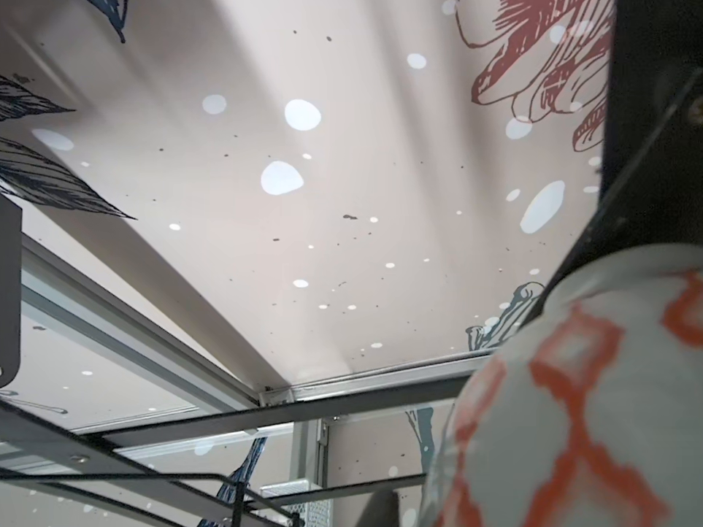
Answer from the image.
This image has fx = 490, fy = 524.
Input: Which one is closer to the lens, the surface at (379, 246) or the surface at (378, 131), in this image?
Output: the surface at (378, 131)
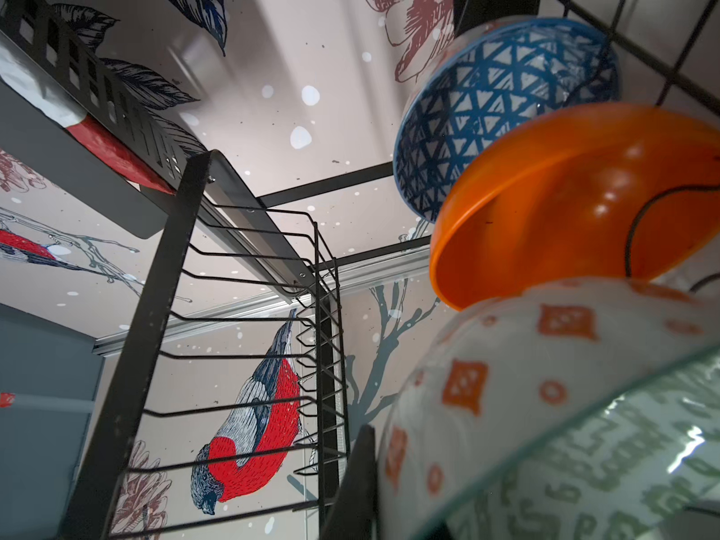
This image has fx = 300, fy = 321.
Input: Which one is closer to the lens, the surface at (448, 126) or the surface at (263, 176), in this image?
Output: the surface at (448, 126)
